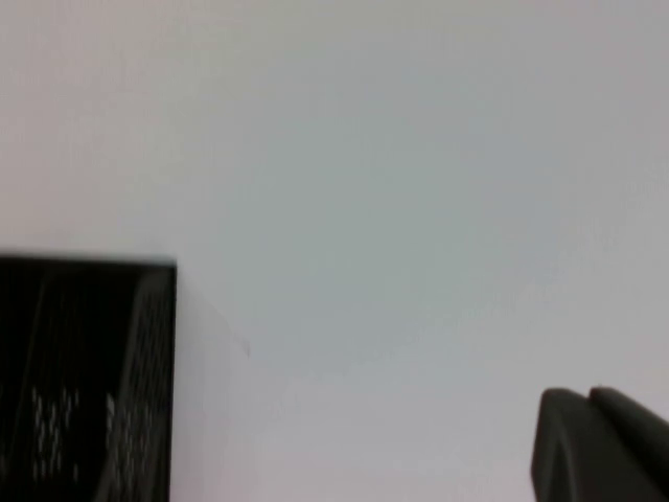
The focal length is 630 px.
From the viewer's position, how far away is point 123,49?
54.1cm

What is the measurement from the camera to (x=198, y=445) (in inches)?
22.84

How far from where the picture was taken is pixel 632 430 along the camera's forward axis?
0.319 feet

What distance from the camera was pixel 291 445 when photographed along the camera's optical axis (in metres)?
0.58

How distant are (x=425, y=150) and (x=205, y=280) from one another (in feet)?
0.73

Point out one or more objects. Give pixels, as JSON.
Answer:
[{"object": "stand", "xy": [84, 377]}]

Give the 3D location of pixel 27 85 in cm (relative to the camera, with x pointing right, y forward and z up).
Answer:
(-26.2, 54.9, 15.4)

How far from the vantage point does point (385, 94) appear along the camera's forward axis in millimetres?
535

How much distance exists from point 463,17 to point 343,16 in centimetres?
9.8

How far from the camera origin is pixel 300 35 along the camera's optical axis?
1.744ft

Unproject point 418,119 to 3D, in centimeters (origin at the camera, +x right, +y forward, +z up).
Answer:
(7.3, 53.6, 12.2)

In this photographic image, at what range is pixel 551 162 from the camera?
21.09 inches

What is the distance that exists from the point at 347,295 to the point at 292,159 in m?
0.13

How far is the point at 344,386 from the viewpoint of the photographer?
1.867 feet

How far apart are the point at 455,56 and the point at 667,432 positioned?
18.74 inches
